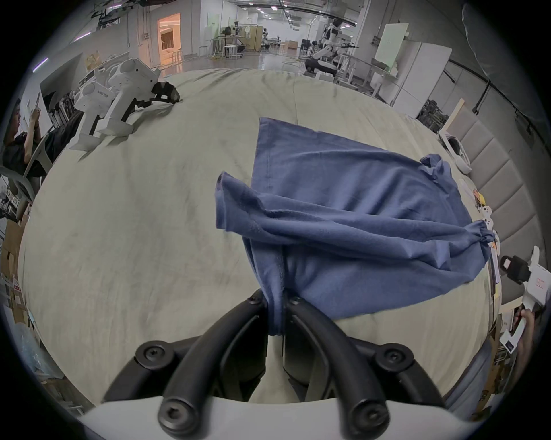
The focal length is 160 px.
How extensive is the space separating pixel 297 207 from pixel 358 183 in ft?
0.355

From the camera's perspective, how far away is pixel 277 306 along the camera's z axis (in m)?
0.094

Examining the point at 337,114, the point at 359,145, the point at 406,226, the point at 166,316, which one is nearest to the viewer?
the point at 166,316

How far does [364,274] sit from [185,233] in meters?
0.192

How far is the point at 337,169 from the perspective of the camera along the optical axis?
216 millimetres

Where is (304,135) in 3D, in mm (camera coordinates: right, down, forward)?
(50, -146, 252)

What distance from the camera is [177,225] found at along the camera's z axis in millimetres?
159

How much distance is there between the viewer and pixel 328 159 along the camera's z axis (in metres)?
0.222

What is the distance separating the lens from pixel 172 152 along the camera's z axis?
0.686ft

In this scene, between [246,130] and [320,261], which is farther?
[246,130]

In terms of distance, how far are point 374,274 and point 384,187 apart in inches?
5.22

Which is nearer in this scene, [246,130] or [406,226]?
[406,226]

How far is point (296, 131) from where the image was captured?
25.4 cm

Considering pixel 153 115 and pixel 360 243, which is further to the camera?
pixel 153 115

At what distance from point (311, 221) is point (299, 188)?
0.055 meters

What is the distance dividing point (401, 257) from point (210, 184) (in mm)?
246

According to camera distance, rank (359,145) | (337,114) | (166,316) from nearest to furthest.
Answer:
1. (166,316)
2. (359,145)
3. (337,114)

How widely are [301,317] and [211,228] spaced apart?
12.7 cm

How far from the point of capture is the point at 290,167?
0.205 meters

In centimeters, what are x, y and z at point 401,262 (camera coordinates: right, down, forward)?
(15.1, 5.0, 15.4)

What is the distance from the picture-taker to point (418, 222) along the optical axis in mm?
163

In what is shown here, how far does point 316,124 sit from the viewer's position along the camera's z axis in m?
0.289

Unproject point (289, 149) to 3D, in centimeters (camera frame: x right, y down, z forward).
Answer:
(2.1, -10.6, 22.7)
